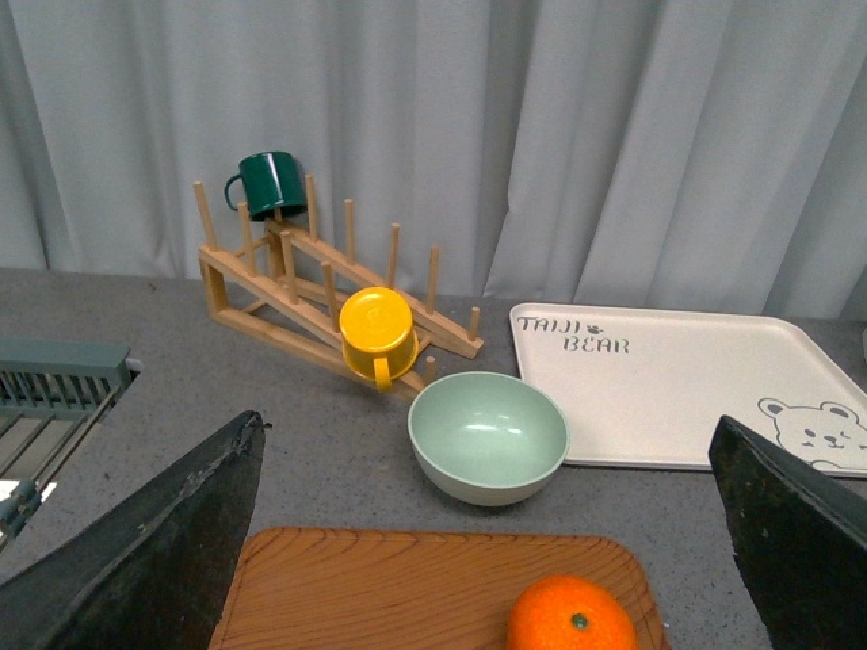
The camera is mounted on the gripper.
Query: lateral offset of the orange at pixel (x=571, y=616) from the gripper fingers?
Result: 0.068 m right
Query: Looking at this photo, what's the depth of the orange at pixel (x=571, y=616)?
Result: 0.302 m
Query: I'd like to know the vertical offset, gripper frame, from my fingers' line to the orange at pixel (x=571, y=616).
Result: 0.222 m down
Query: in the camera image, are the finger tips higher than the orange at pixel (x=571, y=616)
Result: yes
